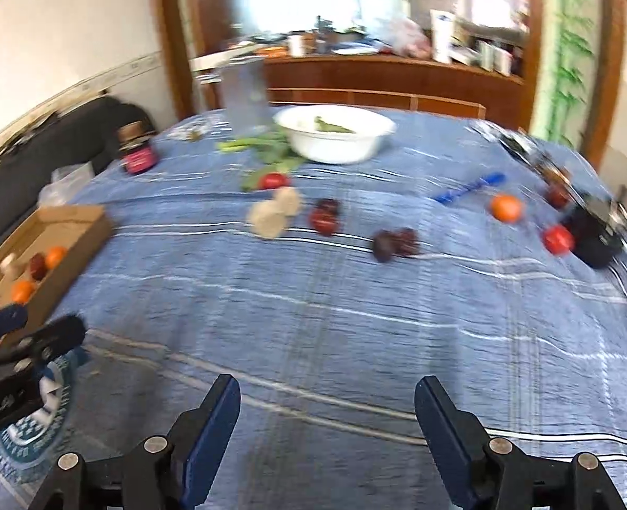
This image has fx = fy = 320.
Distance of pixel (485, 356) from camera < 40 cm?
yes
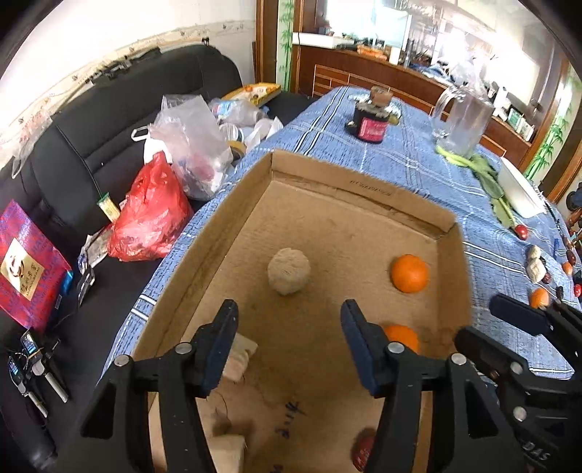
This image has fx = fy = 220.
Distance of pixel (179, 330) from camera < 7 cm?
no
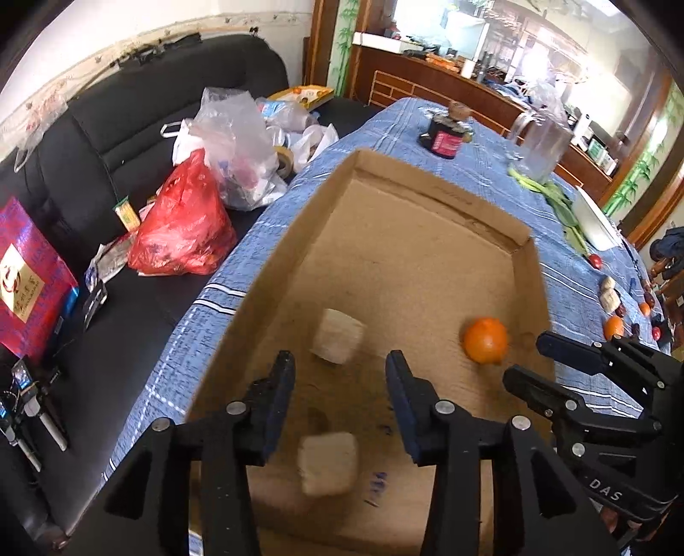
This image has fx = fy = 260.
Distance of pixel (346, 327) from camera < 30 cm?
yes
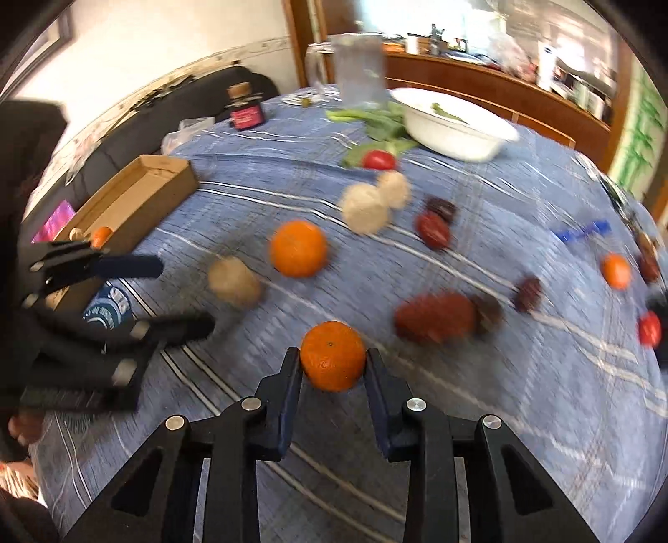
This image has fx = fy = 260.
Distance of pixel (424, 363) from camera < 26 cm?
yes
